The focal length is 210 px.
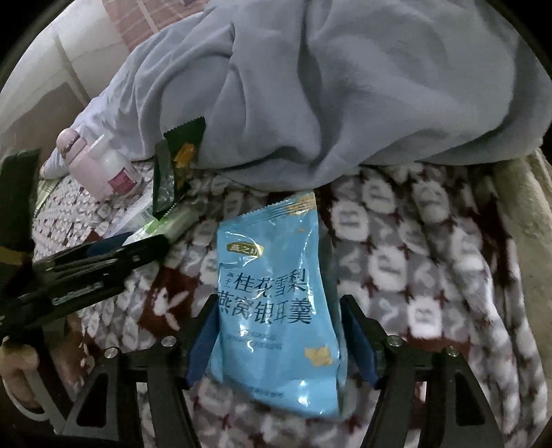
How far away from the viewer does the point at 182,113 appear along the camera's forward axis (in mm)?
135

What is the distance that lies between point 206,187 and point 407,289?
0.657ft

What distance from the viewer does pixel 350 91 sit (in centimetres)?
8.3

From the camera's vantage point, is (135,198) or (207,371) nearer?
(207,371)

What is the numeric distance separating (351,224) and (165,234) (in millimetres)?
147

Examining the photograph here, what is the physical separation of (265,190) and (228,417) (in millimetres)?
167

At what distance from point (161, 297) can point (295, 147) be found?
0.15 m

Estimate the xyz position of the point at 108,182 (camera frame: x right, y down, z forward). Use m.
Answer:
(-0.261, -0.096, 0.241)

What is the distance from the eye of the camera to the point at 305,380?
81mm

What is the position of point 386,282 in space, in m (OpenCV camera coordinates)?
(0.064, 0.022, 0.113)

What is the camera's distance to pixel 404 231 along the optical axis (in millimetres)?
121

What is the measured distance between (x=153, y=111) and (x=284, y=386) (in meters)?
0.23

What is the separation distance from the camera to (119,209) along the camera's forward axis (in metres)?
0.26

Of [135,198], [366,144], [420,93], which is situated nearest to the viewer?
[420,93]

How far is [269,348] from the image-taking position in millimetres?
91

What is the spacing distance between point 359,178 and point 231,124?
10.1cm

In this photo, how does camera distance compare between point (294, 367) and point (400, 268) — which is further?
point (400, 268)

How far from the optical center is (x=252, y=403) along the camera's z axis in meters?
0.10

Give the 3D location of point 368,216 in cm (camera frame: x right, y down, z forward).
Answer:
(6.0, -1.9, 13.2)

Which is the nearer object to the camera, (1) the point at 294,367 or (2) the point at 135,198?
(1) the point at 294,367

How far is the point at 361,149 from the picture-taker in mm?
105

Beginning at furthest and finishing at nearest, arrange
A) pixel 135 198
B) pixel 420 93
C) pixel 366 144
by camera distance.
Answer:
1. pixel 135 198
2. pixel 366 144
3. pixel 420 93

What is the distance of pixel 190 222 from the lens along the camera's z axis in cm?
18.0
